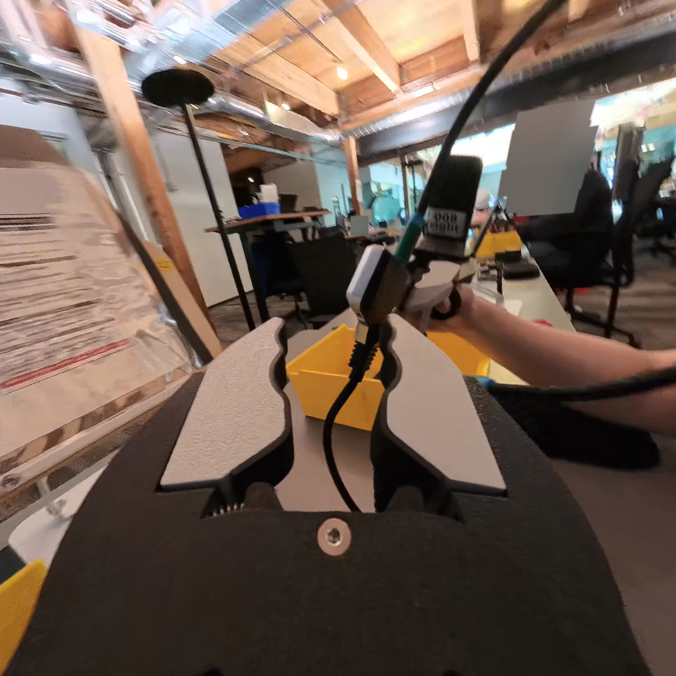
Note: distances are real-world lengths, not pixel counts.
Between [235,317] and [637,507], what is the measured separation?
181.10 inches

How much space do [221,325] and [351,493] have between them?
13.542 feet

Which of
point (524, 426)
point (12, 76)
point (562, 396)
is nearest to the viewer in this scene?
point (562, 396)

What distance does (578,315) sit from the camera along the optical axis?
6.359 feet

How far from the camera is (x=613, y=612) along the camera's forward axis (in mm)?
45

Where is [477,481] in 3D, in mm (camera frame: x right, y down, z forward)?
(31, 32, 62)

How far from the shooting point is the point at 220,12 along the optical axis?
81.88 inches

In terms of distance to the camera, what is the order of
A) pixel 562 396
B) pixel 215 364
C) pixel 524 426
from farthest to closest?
pixel 524 426 > pixel 562 396 > pixel 215 364

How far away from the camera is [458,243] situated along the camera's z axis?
31.5cm

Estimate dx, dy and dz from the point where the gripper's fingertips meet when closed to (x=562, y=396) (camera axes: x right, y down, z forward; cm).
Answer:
(9.2, 3.2, -2.9)

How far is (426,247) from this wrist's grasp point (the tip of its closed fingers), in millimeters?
201

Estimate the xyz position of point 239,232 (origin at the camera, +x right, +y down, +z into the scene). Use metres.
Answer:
(-0.876, -0.945, 2.533)

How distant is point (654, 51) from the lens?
3.963m

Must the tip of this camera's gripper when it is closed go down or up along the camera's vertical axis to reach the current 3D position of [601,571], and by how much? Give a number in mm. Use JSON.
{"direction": "down", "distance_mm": 49}

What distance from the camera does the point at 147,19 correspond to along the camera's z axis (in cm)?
220.8

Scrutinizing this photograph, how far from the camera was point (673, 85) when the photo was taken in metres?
4.091

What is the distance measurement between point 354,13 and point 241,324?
13.317ft

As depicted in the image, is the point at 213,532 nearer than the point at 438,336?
Yes

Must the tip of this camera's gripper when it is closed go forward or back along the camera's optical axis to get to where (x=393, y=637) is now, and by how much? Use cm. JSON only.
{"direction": "back", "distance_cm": 10.5}

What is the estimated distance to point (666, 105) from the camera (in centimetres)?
413.1

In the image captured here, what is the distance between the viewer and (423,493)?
65 mm

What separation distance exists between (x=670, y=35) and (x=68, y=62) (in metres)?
7.088

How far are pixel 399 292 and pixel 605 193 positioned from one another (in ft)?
7.160

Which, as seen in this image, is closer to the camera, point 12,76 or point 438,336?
point 438,336

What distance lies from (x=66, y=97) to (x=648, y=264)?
670.4cm

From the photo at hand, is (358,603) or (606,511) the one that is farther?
(606,511)

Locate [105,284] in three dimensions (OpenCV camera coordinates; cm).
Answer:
(-29.8, -6.9, 36.3)
